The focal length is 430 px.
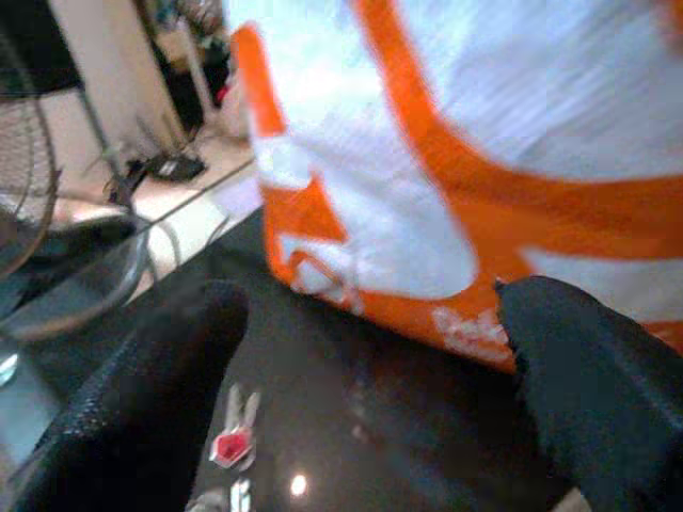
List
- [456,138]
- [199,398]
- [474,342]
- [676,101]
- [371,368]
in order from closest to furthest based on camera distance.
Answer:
[199,398] < [676,101] < [456,138] < [474,342] < [371,368]

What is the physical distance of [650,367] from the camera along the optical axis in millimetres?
62

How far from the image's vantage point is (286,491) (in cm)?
22.4

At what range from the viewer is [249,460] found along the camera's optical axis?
237 millimetres

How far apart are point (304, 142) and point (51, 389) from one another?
0.804ft

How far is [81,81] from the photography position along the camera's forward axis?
68.0 centimetres

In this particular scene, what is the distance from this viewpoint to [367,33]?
0.512ft

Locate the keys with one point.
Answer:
(233, 444)

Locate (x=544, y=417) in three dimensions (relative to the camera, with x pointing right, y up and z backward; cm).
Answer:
(4.0, -3.2, -8.3)

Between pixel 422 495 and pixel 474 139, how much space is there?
175mm

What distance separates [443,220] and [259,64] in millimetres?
116

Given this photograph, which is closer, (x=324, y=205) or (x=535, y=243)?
(x=535, y=243)

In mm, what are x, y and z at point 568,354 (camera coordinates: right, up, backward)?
(40, -18, -76)

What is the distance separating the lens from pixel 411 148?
6.68 inches

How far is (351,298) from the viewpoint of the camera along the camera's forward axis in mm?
259

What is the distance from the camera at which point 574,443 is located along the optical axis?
0.242 feet

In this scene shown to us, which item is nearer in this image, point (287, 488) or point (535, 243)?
point (535, 243)

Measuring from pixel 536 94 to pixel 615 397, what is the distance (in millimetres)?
97
